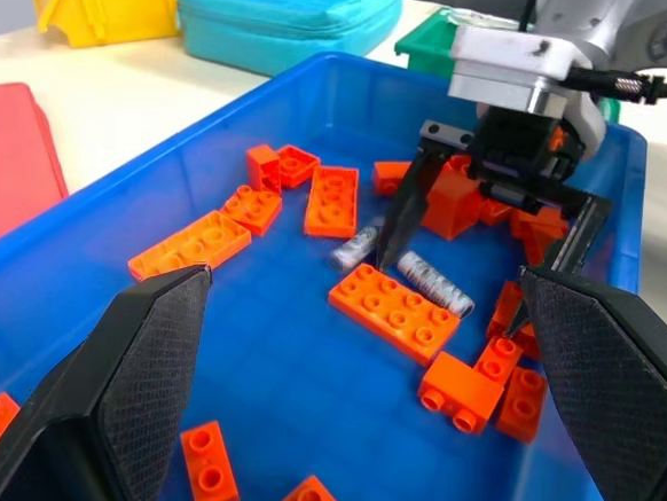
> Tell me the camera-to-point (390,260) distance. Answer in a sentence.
The camera is separated from point (390,260) by 254 millimeters.
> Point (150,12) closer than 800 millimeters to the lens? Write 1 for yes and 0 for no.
1
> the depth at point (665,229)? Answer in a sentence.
The camera is separated from point (665,229) by 307 millimeters.
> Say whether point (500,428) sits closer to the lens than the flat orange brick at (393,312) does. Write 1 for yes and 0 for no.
1
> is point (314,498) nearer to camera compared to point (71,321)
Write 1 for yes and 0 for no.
1
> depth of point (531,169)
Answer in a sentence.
Point (531,169) sits 206 millimeters from the camera.
